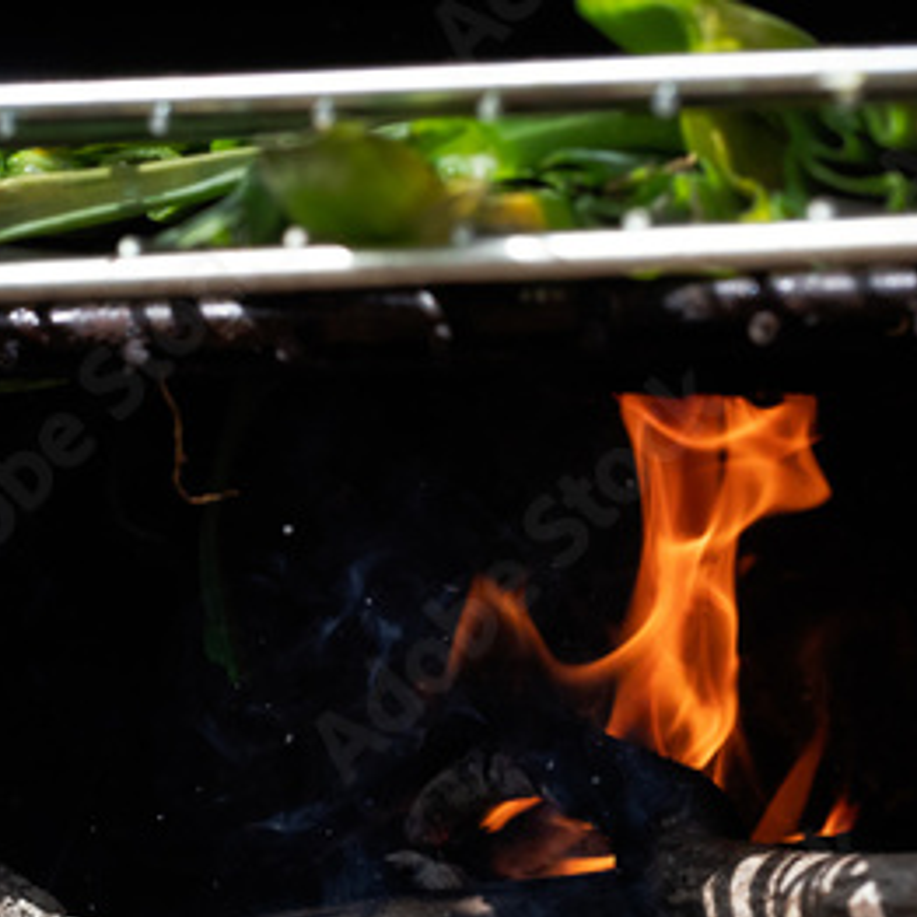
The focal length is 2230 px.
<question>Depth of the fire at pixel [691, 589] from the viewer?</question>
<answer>28.5 inches</answer>
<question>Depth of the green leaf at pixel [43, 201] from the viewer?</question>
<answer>22.4 inches</answer>
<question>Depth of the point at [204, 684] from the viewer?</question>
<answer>30.2 inches</answer>
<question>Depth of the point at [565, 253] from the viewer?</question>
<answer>18.7 inches</answer>
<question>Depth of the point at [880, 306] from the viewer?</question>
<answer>19.0 inches</answer>
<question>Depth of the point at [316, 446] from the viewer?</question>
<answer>29.4 inches</answer>
